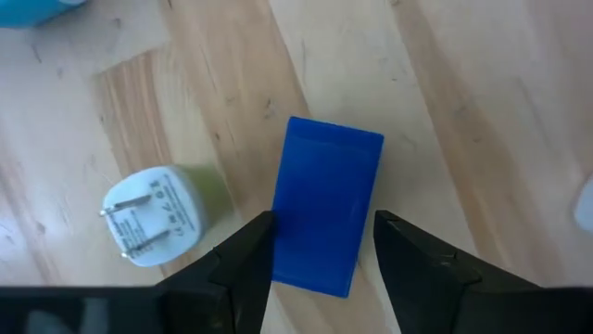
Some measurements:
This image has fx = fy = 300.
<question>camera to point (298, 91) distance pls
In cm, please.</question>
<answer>12 cm.</answer>
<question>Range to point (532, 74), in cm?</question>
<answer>12 cm.</answer>
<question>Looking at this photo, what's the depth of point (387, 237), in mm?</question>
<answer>92 mm.</answer>
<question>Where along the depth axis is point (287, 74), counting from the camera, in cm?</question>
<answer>12 cm.</answer>
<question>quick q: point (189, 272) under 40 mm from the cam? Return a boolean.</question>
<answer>False</answer>
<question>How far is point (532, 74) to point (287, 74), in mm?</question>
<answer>96 mm.</answer>
